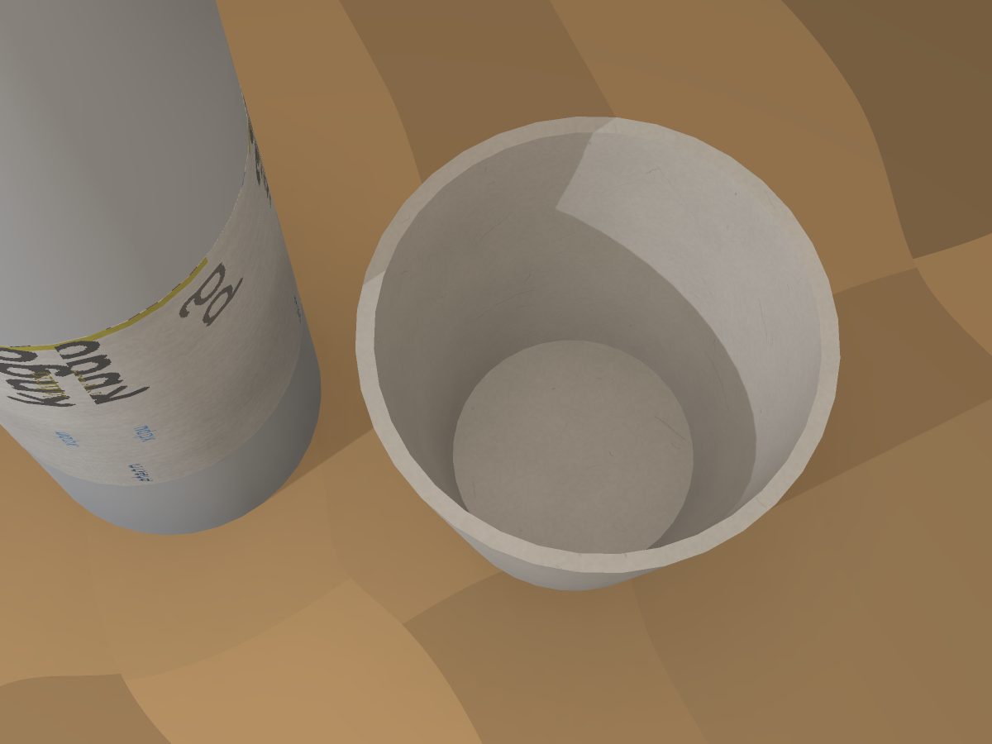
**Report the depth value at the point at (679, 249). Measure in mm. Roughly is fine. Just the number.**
300

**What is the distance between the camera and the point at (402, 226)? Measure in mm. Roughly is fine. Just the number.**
271

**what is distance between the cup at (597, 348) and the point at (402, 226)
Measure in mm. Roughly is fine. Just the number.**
81

